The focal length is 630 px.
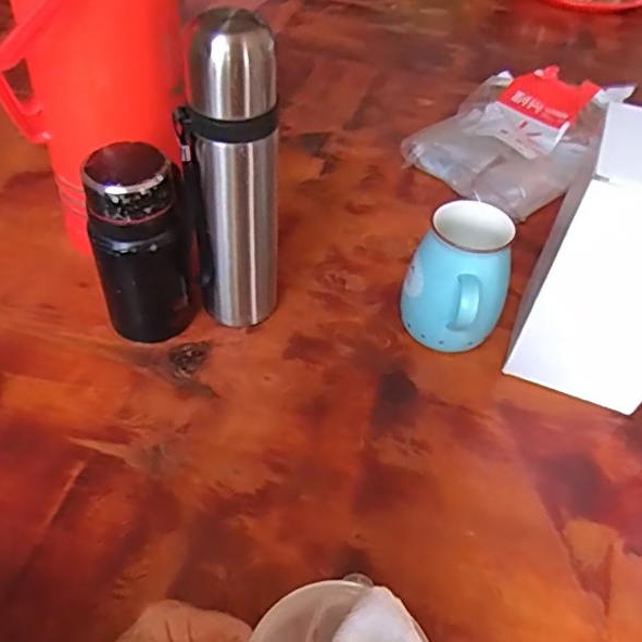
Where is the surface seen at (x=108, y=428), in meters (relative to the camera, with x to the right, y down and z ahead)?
(-0.164, 0.083, 0.478)

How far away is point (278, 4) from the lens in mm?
1076

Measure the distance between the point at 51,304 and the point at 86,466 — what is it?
0.177 m

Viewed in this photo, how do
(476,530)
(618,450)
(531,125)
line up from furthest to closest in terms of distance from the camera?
1. (531,125)
2. (618,450)
3. (476,530)

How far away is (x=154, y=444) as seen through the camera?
472mm

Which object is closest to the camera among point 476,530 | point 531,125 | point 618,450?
point 476,530

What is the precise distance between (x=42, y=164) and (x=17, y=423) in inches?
13.71

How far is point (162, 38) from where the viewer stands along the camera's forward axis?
507 millimetres

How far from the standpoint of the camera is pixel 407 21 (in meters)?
1.062

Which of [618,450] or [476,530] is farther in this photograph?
[618,450]

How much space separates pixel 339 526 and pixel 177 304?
0.737ft

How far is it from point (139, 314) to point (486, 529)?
31.7cm

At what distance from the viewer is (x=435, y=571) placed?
421 millimetres

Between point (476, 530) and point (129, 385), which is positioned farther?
point (129, 385)

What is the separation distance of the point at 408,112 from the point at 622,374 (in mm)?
462

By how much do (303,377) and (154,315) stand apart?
13.7 centimetres

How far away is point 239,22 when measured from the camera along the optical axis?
0.389 m

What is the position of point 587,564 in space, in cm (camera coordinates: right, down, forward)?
(18.1, 16.6, 43.4)

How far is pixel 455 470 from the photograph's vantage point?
47.5cm

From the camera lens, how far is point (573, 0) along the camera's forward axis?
113.2 cm

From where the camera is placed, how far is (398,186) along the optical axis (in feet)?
2.352

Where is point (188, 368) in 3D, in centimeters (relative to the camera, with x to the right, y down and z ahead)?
(-11.0, 4.0, 52.1)
